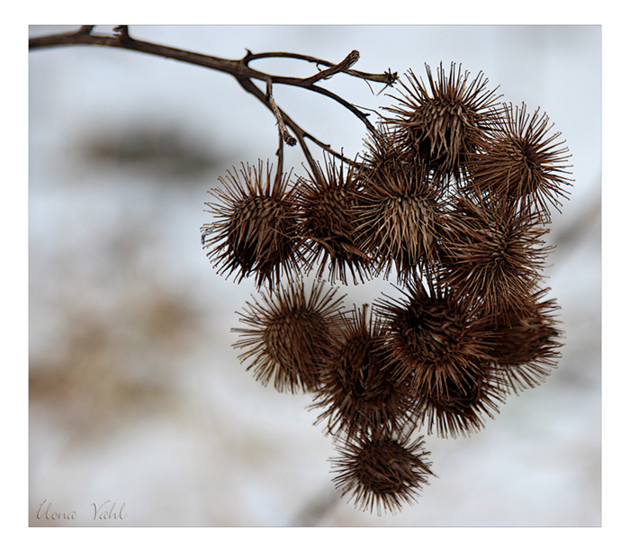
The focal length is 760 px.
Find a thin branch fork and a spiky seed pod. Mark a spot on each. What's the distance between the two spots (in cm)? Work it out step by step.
Thin branch fork: at (237, 71), depth ≈ 20.5 cm
Spiky seed pod: at (361, 382), depth ≈ 18.7 cm
Gap across the image ≈ 8.8 cm
Depth gap = 20.5 - 18.7 = 1.8 cm
Distance = sqrt(gap across the image^2 + depth gap^2) = sqrt(8.8^2 + 1.8^2) = 9.0 cm
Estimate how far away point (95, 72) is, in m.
0.249
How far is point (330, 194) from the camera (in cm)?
17.6
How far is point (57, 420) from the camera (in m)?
0.244
